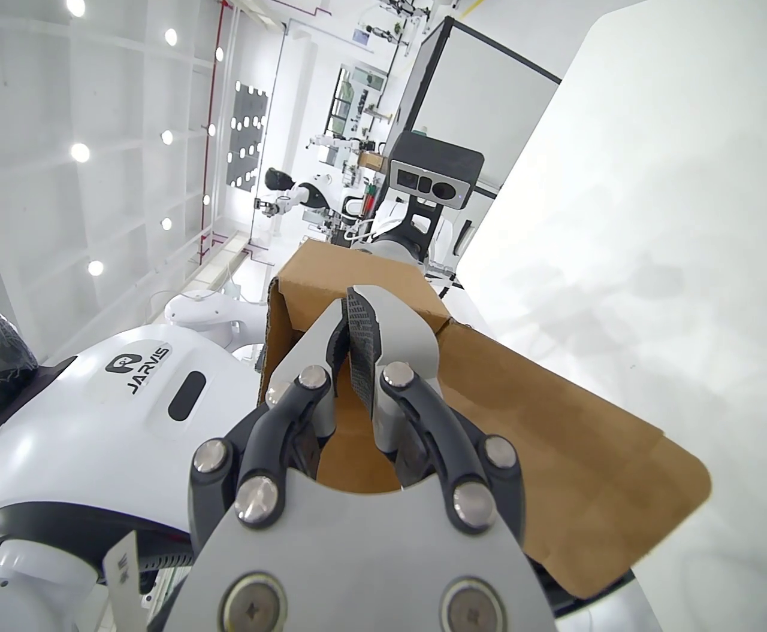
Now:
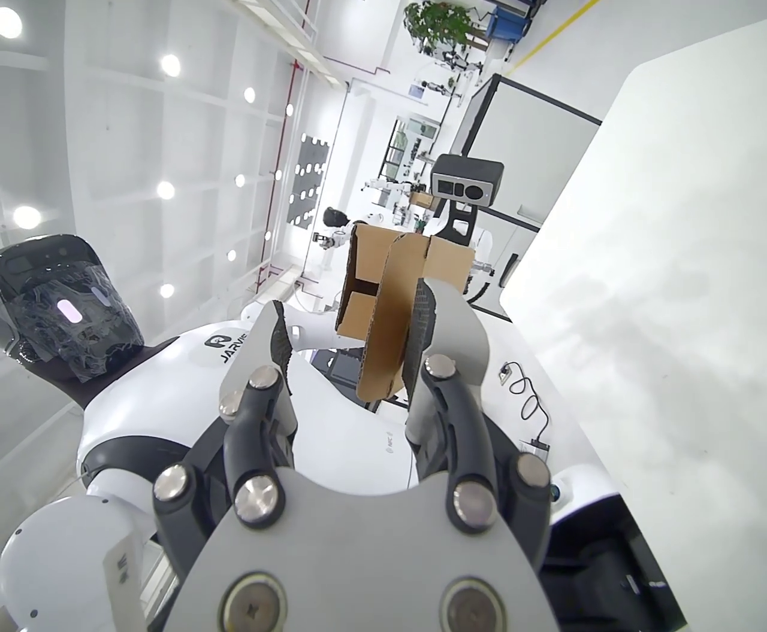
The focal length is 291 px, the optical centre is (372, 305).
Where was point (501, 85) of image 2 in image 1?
[454, 30]
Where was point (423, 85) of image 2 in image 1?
[368, 30]
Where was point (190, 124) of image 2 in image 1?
[101, 73]
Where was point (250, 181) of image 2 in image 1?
[180, 137]
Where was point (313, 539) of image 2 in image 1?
on the gripper
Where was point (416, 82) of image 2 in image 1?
[360, 27]
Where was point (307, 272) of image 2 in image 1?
[255, 239]
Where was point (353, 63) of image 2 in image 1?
[290, 3]
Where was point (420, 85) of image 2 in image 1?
[365, 30]
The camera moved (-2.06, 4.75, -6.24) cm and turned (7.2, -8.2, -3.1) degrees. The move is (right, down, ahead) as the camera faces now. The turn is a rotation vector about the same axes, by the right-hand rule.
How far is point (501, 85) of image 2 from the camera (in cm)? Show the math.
Match in image 1: (454, 30)
Lens distortion: too large to triangulate
Estimated depth ~ 84.6 cm
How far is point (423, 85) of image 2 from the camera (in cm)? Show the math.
Match in image 1: (368, 30)
Lens distortion: too large to triangulate
Estimated depth ~ 578.3 cm
